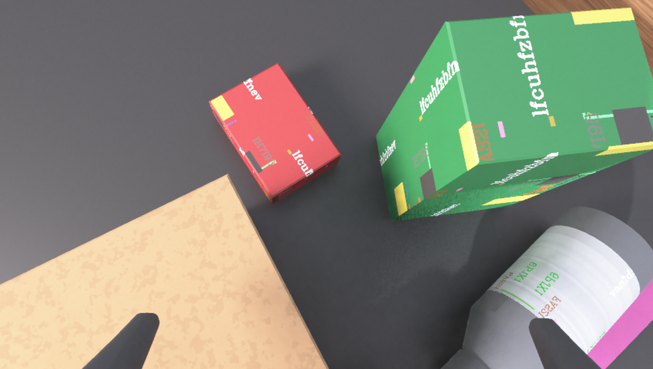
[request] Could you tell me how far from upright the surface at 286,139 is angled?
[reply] approx. 90 degrees
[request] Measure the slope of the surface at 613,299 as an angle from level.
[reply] approx. 22 degrees
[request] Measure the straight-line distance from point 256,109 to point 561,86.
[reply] approx. 145mm
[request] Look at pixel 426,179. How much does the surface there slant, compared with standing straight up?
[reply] approx. 0 degrees
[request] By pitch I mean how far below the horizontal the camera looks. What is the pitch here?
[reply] approx. 76 degrees
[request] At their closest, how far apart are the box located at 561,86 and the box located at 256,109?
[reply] approx. 24mm
